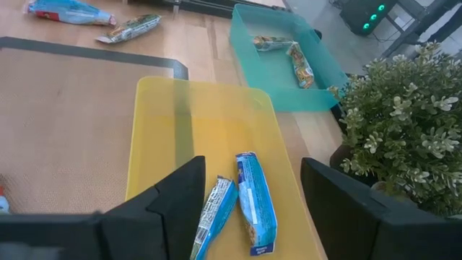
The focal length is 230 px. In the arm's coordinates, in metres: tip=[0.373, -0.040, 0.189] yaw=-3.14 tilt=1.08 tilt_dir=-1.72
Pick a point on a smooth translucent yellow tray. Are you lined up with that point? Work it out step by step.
Smooth translucent yellow tray: at (159, 123)
Spot straight below the gripper: (194, 249)
Offset right in the image ≈ -0.067 m
Offset up in the image ≈ 0.171 m
Image right, in the arm's axes = (cos(yaw), sin(yaw)) = (cos(-3.14), sin(-3.14)) = (-1.000, -0.002)
Image up, in the arm's axes = (-sin(yaw), cos(yaw)) = (0.002, -1.000)
Move = offset right × image right + offset up × image up = -0.067 × (-1.000, -0.002) + 0.171 × (0.002, -1.000) = (0.067, -0.171) m
Goal = tip + move = (0.373, -0.040) + (0.067, -0.171) = (0.440, -0.211) m
Distance to move = √(0.067² + (-0.171)²) = 0.184 m
Lined up (within 0.02 m)? 0.184 ≥ 0.02, so no
